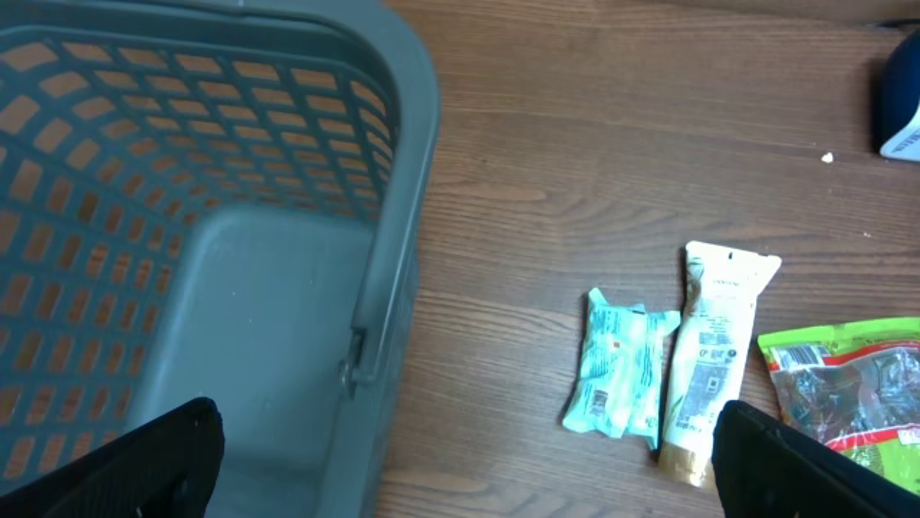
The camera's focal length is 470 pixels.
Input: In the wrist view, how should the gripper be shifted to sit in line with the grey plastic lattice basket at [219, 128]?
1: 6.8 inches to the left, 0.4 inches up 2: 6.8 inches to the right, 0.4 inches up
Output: 1
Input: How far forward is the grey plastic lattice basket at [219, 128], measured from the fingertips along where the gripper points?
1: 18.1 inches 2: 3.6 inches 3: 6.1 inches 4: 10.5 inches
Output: 4
